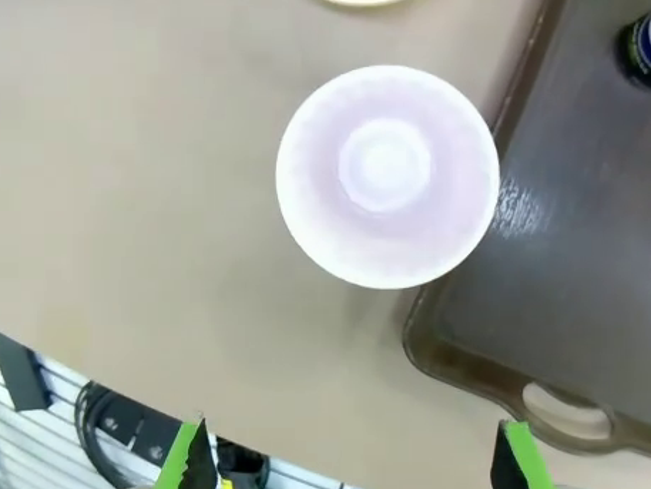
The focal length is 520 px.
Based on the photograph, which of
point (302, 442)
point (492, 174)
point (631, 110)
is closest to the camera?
point (492, 174)

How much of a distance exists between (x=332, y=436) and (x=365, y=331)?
0.09m

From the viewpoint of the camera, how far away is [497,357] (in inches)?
13.52

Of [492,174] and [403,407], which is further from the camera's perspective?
[403,407]

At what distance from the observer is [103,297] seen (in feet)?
1.21

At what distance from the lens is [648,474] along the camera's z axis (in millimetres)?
354

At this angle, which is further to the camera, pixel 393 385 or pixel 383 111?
pixel 393 385

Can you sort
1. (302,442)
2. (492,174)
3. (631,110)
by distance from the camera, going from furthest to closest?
1. (302,442)
2. (631,110)
3. (492,174)

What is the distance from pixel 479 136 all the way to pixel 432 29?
12.8cm

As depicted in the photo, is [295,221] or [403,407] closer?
[295,221]

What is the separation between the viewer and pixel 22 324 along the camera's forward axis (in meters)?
0.38

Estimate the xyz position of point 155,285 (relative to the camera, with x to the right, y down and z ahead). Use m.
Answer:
(-0.123, 0.028, 0.362)

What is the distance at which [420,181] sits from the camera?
241 mm

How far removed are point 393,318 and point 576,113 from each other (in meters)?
0.18

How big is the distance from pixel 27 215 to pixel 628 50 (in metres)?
0.44

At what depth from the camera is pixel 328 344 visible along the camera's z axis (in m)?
0.36

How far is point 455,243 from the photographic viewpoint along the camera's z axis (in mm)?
231

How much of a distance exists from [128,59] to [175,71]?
38mm

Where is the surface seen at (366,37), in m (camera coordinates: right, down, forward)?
(0.025, -0.132, 0.312)

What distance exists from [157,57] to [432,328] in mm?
263

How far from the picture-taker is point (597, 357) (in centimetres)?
33.4

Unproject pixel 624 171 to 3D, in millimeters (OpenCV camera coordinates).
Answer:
(199, -53, 305)

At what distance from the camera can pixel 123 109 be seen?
0.34 m
